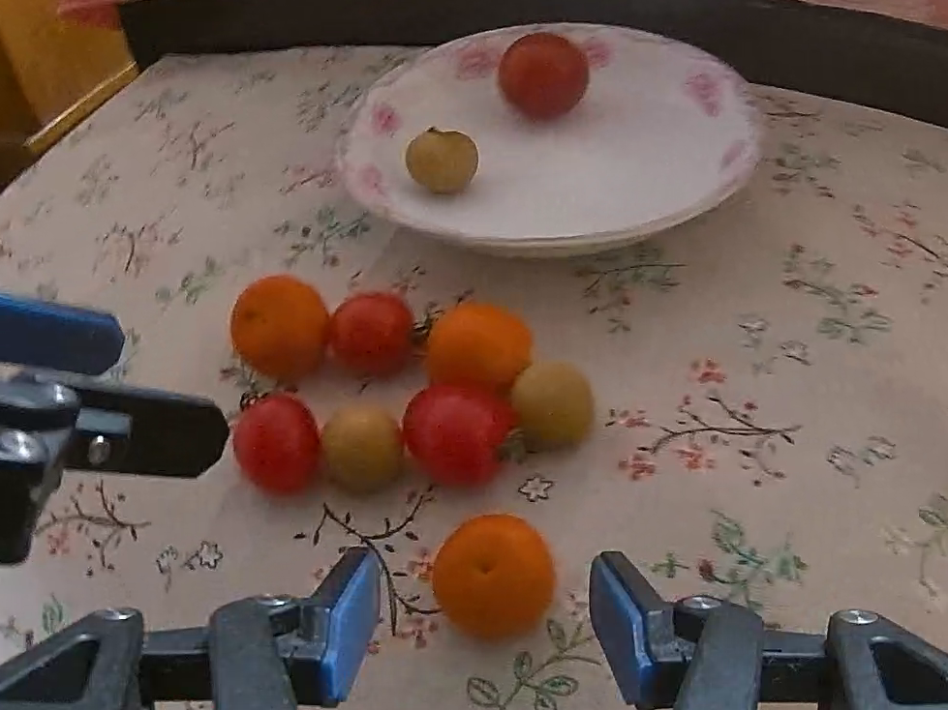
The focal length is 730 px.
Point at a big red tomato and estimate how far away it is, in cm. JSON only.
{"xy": [542, 73], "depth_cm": 29.5}
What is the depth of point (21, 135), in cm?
75.5
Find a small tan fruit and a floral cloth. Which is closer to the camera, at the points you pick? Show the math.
Small tan fruit: at (440, 157), depth ~ 28.5 cm
Floral cloth: at (849, 384), depth ~ 22.2 cm
Comparison: 22.2 < 28.5
Answer: floral cloth
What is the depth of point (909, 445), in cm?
20.3
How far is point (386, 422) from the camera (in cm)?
21.5
